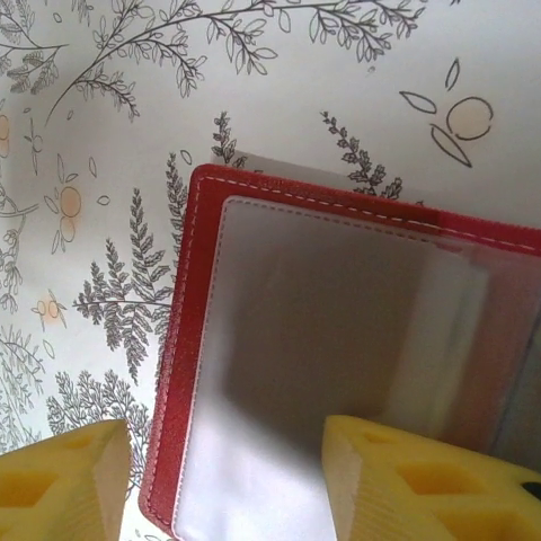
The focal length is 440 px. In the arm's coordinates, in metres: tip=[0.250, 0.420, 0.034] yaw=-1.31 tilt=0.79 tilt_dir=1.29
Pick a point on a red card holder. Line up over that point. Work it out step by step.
Red card holder: pixel (272, 352)
Spot straight below the gripper: (268, 415)
Error right in the image ≈ 0.002 m
Error up in the image ≈ 0.016 m
Image right, in the arm's axes = (cos(yaw), sin(yaw)) = (cos(-1.31), sin(-1.31)) = (0.258, -0.966)
Image up, in the arm's axes = (-sin(yaw), cos(yaw)) = (0.966, 0.258)
Move = error right × image right + error up × image up = 0.002 × (0.258, -0.966) + 0.016 × (0.966, 0.258) = (0.016, 0.002) m
Goal = tip + move = (0.250, 0.420) + (0.016, 0.002) = (0.266, 0.422) m
Length of the move = √(0.016² + 0.002²) = 0.016 m
Lined up before moving (within 0.02 m)? 0.016 < 0.02, so yes
